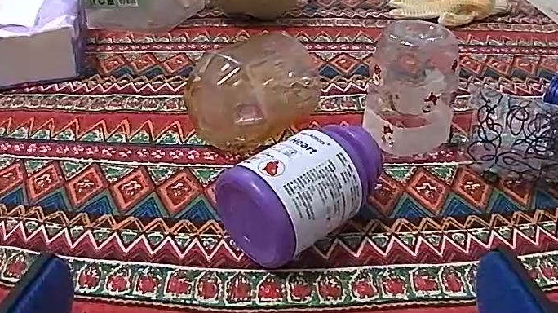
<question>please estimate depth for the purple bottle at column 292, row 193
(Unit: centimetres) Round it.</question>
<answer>~26 cm</answer>
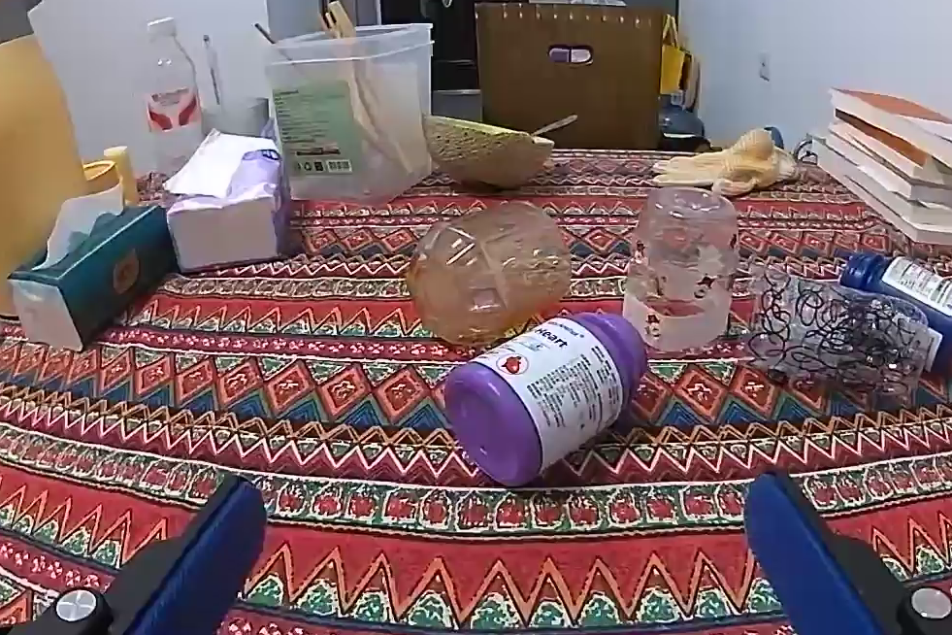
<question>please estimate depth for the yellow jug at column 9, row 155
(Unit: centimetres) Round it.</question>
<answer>~37 cm</answer>
